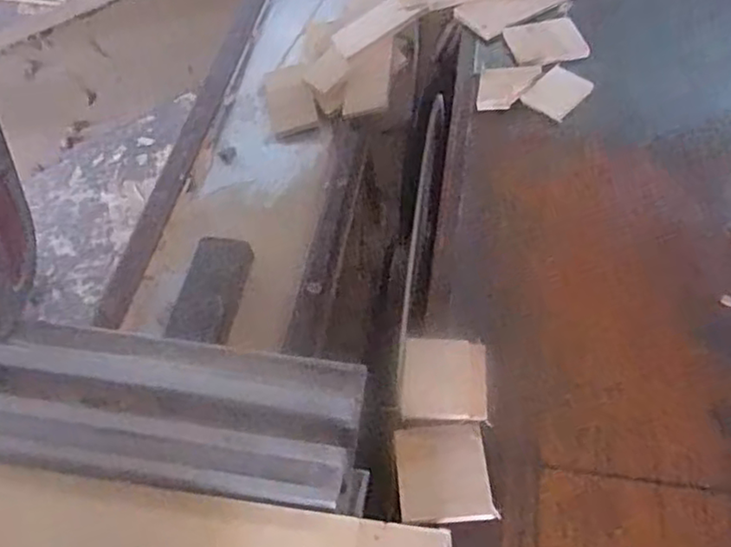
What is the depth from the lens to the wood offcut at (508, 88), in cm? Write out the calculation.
Opposite edges: (479, 78), (541, 74)
Actual span across the line of sight ≈ 5.4 cm
Span in the image = √((541 − 479)² + (78 − 74)²) = 62 px
Focal length ≈ 690 px
Depth = focal length × actual span / span in the image = 690 × 5.4 / 62 = 60.1 cm
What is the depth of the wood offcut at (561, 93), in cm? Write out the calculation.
Opposite edges: (519, 99), (593, 84)
Actual span across the line of sight ≈ 6.5 cm
Span in the image = √((593 − 519)² + (99 − 84)²) = 76 px
Depth = focal length × actual span / span in the image = 690 × 6.5 / 76 = 59.0 cm
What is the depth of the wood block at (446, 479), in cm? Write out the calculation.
Opposite edges: (397, 474), (488, 475)
Actual span across the line of sight ≈ 5.2 cm
Span in the image = √((488 − 397)² + (475 − 474)²) = 91 px
Depth = focal length × actual span / span in the image = 690 × 5.2 / 91 = 39.4 cm
